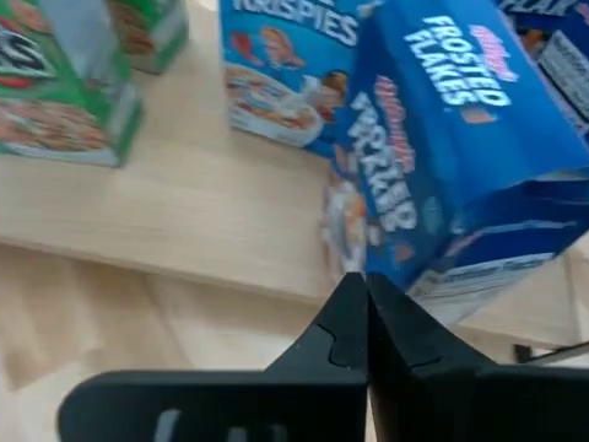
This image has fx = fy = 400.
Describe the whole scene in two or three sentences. Several small cereal boxes, some green and some blue, are on a light wooden surface. A blue Frosted Flakes box is tilted near the edge, close to the dark gripper at the bottom of the view. Parts of the picture are blurry.
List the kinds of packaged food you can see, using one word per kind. Cereal
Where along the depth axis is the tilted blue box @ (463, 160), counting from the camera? 7.9 cm
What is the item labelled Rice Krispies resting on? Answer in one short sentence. It is resting on a light wooden surface.
